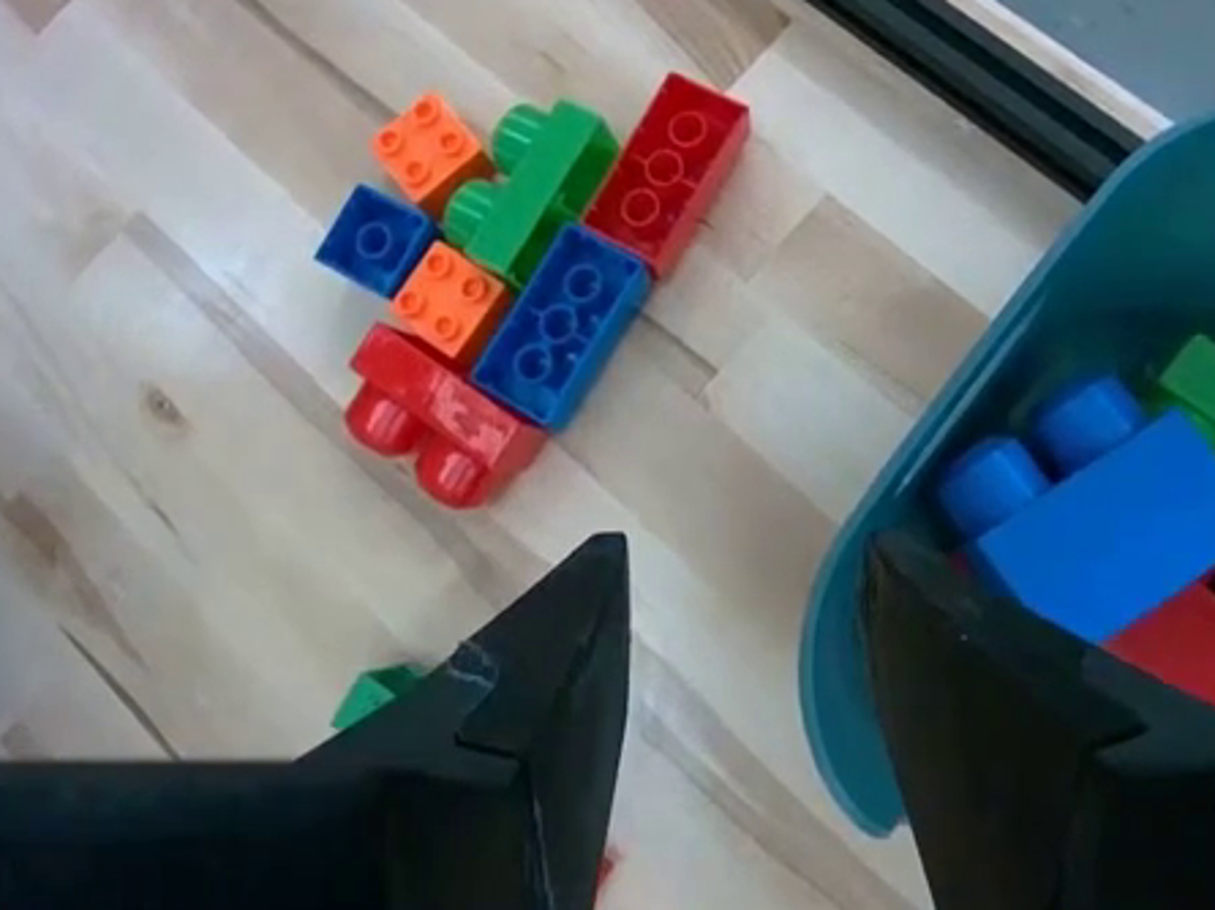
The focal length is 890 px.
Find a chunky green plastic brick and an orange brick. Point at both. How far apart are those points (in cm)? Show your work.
Chunky green plastic brick: pixel (554, 148), depth ≈ 29.7 cm
Orange brick: pixel (426, 148), depth ≈ 31.8 cm
Gap across the image ≈ 4.9 cm
Depth gap = 31.8 - 29.7 = 2.1 cm
Total distance = sqrt(gap across the image^2 + depth gap^2) = sqrt(4.9^2 + 2.1^2) = 5.3 cm
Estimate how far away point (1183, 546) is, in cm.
22.1
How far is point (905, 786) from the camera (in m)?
0.09
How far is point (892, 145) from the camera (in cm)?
31.6
